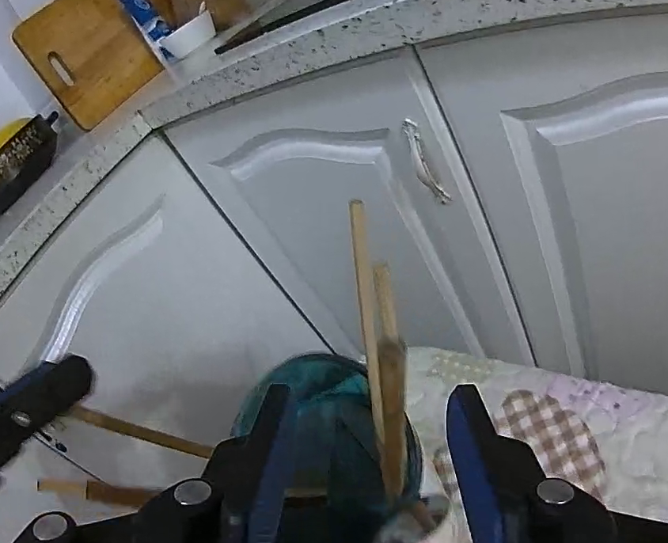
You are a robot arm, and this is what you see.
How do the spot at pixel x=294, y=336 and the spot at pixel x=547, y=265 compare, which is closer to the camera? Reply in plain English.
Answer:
Of the spot at pixel x=294, y=336 and the spot at pixel x=547, y=265, the shallower in depth is the spot at pixel x=547, y=265.
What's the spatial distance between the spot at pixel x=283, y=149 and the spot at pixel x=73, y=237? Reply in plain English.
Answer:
In the real scene, the spot at pixel x=283, y=149 and the spot at pixel x=73, y=237 are separated by 31.2 centimeters, point to point.
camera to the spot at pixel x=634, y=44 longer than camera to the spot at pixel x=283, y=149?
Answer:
No
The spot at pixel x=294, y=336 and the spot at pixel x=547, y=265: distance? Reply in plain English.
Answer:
Straight-line distance, the spot at pixel x=294, y=336 to the spot at pixel x=547, y=265: 54.3 centimeters.
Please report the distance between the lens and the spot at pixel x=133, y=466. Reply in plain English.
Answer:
The z-distance from the camera to the spot at pixel x=133, y=466 is 67.4 centimeters.
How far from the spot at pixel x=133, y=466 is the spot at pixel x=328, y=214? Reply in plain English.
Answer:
The 3D distance between the spot at pixel x=328, y=214 and the spot at pixel x=133, y=466 comes to 48.8 centimeters.
